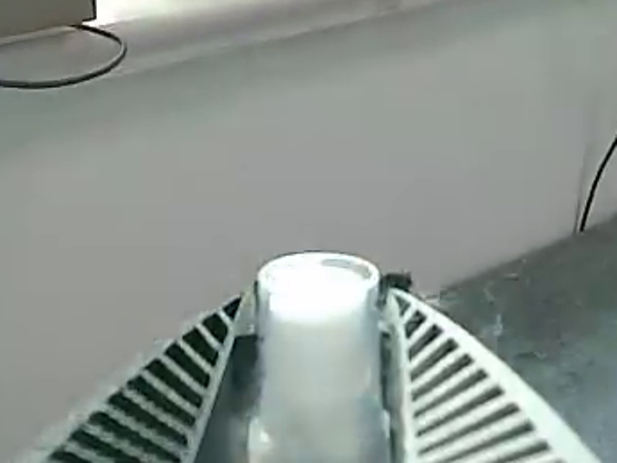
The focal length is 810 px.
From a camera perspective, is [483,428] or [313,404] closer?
[483,428]

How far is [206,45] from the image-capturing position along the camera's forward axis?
0.44 metres

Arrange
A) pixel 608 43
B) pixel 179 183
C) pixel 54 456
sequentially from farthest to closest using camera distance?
pixel 608 43 > pixel 179 183 > pixel 54 456

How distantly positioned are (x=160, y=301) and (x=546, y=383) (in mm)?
260

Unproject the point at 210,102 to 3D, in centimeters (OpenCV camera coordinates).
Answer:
(-5.8, -7.6, 47.4)

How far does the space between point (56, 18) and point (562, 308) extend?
0.43 m

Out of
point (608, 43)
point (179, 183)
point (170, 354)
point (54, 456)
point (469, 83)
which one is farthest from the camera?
point (608, 43)

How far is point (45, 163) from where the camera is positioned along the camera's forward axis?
0.43 metres

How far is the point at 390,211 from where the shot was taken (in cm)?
58.9

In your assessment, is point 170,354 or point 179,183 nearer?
point 170,354

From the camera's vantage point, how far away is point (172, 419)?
10.6 cm

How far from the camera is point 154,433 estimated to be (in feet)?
0.34

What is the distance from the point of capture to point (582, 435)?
500 millimetres

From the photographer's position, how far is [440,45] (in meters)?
0.56

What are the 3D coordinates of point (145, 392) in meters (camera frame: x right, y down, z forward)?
(-0.022, 0.022, 0.110)

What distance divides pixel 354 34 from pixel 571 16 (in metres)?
0.21

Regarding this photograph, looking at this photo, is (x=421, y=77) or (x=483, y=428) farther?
(x=421, y=77)

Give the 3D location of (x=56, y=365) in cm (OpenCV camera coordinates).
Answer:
(-14.9, 7.9, 47.9)

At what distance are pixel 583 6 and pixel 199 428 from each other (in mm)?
603

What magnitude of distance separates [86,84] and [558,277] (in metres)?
0.41

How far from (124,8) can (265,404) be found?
339mm

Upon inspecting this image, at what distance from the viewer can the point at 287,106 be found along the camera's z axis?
19.86 inches

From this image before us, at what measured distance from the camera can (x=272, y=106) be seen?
499 mm
